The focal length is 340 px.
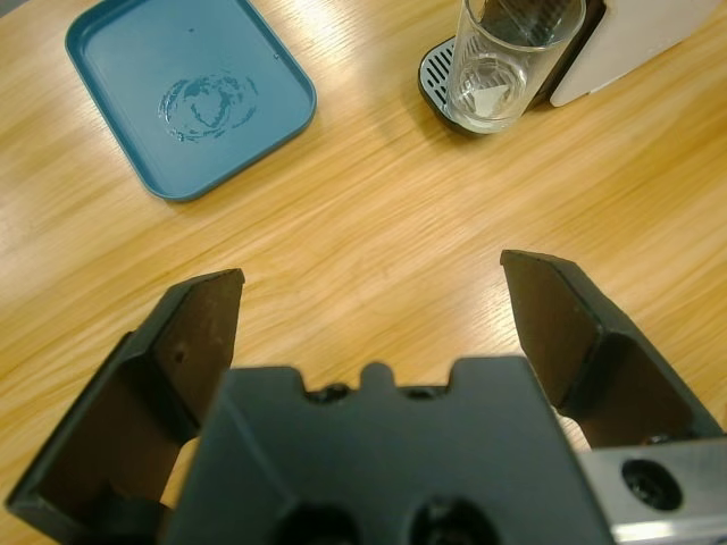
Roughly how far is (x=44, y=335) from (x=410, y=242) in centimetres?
31.8

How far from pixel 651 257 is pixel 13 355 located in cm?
54.3

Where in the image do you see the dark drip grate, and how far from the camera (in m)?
(437,70), 0.283 m

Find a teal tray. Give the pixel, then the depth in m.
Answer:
(186, 98), 0.309 m

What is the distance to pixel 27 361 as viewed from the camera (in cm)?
27.6

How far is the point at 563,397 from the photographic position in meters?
0.085

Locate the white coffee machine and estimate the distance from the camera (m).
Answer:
(636, 40), 0.251 m

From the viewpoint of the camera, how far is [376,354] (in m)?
0.271

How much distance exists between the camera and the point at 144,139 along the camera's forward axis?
303 millimetres

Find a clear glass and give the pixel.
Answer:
(508, 64)

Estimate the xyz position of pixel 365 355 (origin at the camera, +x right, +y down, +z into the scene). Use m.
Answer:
(-0.005, 0.050, 0.271)

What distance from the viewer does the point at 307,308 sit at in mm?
278

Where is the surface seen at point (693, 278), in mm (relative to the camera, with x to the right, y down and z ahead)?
(267, -13, 275)

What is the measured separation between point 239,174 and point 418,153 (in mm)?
159

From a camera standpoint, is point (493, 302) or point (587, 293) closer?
point (587, 293)

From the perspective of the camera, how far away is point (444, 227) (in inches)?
11.27

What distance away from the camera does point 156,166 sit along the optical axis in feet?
0.981

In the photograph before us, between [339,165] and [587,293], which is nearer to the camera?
[587,293]

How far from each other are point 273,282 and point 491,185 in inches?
8.03

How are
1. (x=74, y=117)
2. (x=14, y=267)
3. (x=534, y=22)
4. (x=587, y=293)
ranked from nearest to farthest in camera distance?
(x=587, y=293)
(x=534, y=22)
(x=14, y=267)
(x=74, y=117)

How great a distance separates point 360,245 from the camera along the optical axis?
0.937ft
